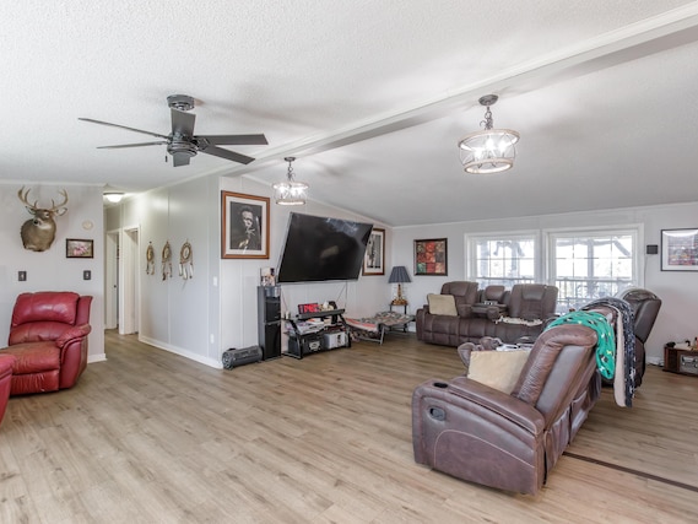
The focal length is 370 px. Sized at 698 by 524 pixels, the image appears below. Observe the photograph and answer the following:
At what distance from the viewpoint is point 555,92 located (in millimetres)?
2782

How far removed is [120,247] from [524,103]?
688 centimetres

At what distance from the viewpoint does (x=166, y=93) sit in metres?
2.57

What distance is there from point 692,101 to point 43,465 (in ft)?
17.2

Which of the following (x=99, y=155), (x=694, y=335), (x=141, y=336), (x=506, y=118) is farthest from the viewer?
(x=141, y=336)

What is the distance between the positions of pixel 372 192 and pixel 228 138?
313 centimetres

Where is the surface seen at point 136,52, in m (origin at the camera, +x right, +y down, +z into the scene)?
(-1.19, -1.18, 2.08)

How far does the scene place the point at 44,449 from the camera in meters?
2.73

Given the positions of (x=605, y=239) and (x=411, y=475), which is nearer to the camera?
(x=411, y=475)

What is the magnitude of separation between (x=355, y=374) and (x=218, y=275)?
85.1 inches

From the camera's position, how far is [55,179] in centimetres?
477

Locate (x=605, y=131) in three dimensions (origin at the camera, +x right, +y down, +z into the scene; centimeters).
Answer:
(225, -114, 331)

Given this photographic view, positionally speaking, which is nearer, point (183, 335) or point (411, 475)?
point (411, 475)

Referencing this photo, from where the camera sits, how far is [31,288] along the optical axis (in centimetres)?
475

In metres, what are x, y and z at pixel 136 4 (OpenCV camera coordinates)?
(-0.98, -1.19, 1.70)

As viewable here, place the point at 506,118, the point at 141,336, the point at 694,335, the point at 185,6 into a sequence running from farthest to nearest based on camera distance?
the point at 141,336
the point at 694,335
the point at 506,118
the point at 185,6

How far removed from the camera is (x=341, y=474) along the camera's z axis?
244 centimetres

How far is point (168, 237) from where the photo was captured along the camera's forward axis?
5696 millimetres

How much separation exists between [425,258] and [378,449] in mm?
5067

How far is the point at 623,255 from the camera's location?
217 inches

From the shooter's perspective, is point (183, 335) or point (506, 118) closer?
point (506, 118)

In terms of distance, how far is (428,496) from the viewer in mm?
2209

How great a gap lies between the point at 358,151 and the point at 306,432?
2.87m
